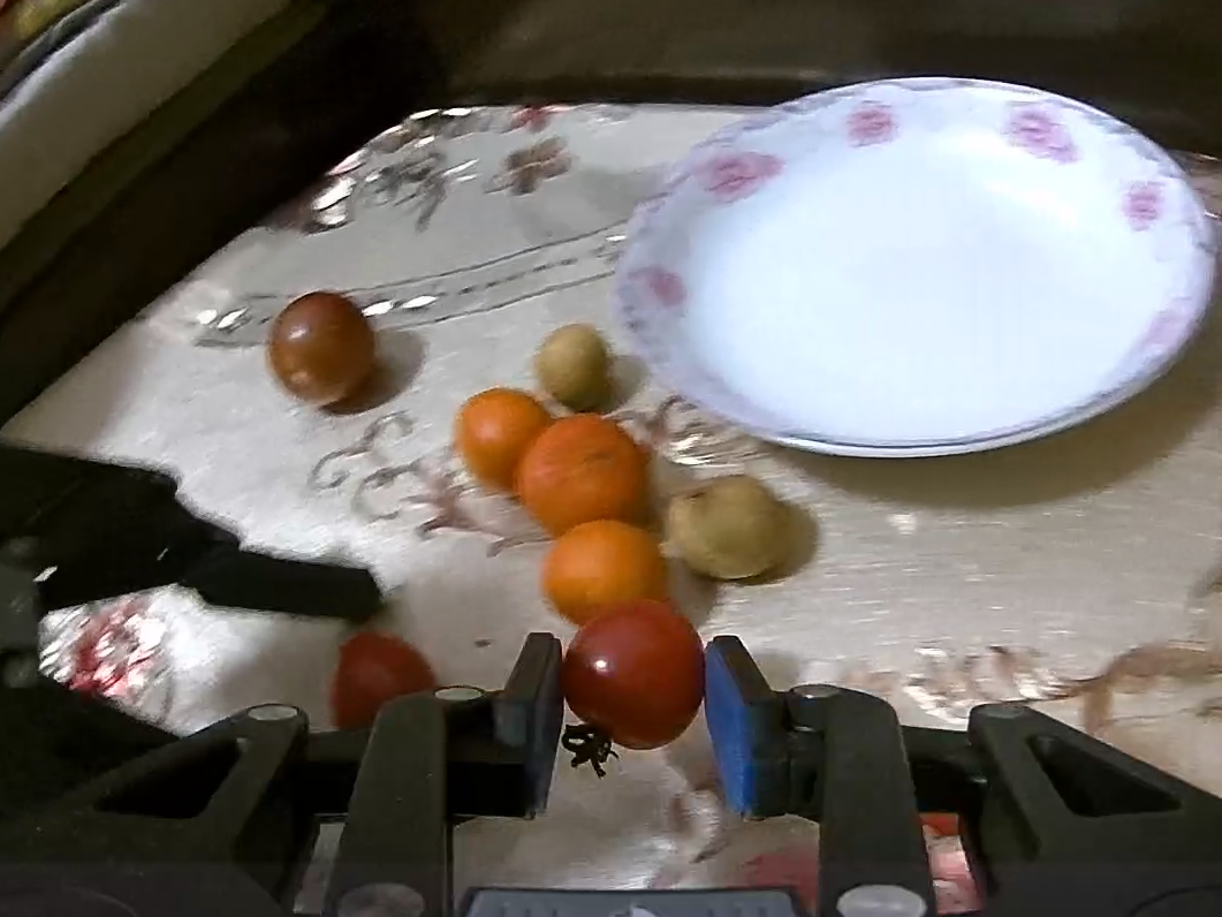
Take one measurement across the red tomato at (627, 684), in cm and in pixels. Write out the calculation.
Physical size ~ 2.3 cm
Endpoints: (599, 728), (676, 612)
Size in the image = sqrt((676 - 599)**2 + (728 - 612)**2) = 139 px
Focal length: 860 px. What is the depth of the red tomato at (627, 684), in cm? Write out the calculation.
Distance from the camera = focal length * physical size / size in the image = 860 * 2.3 / 139 = 14.2 cm
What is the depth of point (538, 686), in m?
0.114
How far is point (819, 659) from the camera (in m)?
0.194
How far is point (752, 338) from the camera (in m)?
0.259
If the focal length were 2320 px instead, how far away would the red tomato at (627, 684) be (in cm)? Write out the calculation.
Distance from the camera = focal length * physical size / size in the image = 2320 * 2.3 / 139 = 38.4 cm
